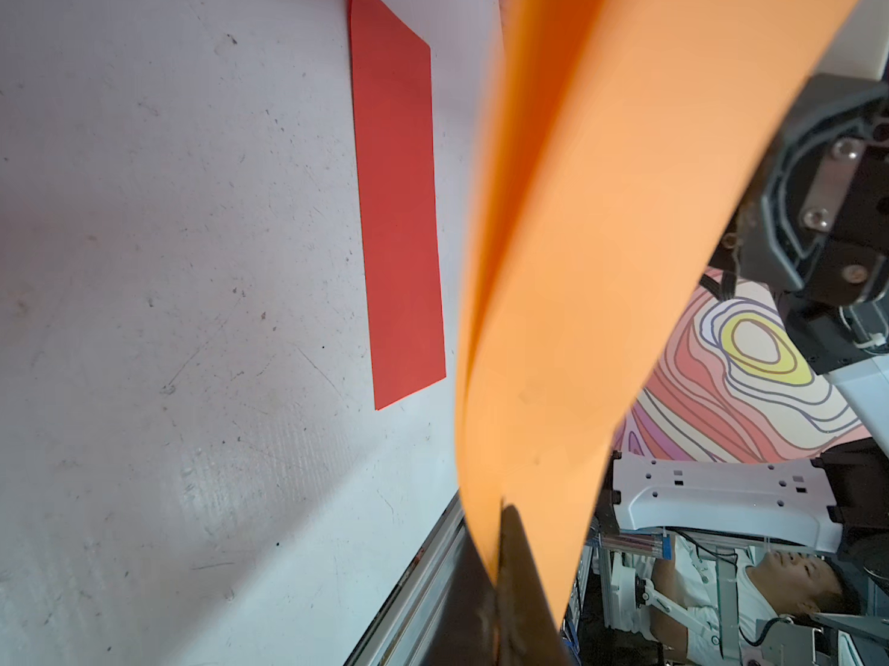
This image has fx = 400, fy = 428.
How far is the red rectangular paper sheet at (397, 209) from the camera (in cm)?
31.9
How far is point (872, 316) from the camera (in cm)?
22.6
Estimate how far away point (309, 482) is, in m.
0.244
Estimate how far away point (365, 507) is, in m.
0.288
